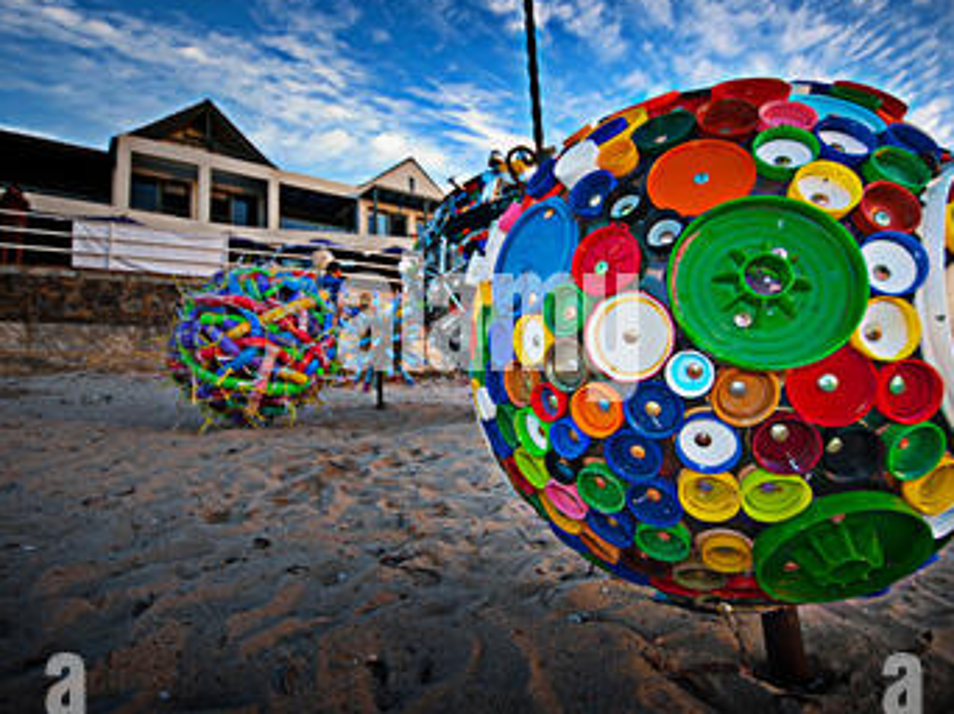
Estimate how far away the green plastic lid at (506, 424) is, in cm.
48.6
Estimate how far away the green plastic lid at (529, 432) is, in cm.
46.1
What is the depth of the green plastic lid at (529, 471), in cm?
47.3
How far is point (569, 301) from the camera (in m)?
0.42
